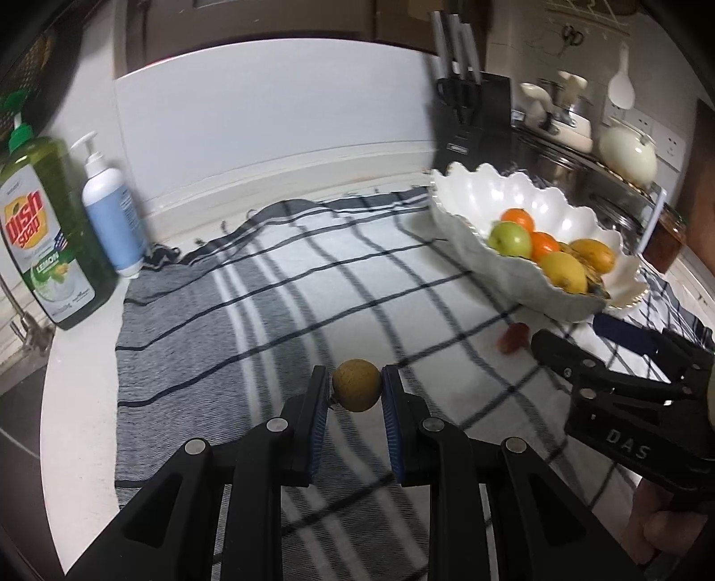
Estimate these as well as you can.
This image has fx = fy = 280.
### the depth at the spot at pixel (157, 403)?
about 15.4 centimeters

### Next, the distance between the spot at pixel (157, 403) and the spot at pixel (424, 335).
about 21.1 centimeters

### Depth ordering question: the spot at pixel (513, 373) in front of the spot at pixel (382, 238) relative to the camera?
yes

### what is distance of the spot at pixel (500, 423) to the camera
about 15.4 centimeters

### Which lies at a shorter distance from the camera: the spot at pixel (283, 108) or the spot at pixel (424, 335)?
the spot at pixel (424, 335)

